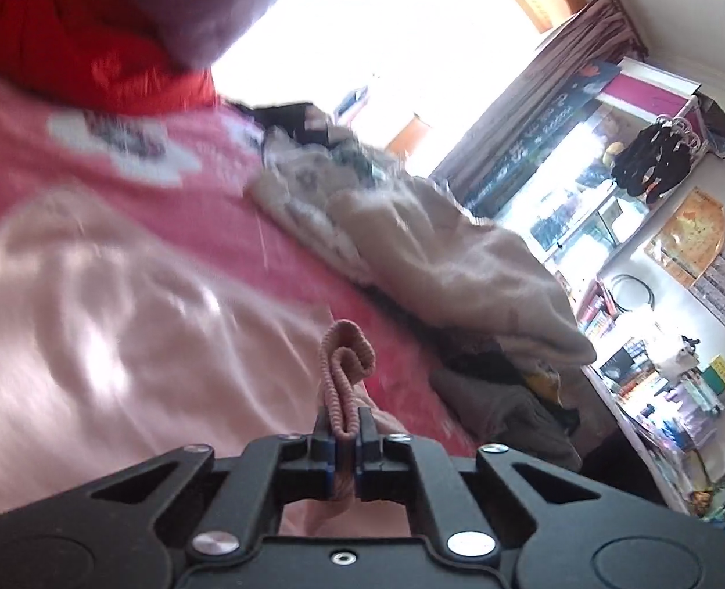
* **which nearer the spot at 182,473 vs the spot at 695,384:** the spot at 182,473
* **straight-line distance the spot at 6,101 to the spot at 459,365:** 66 centimetres
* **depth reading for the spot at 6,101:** 29 centimetres
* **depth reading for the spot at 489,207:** 225 centimetres
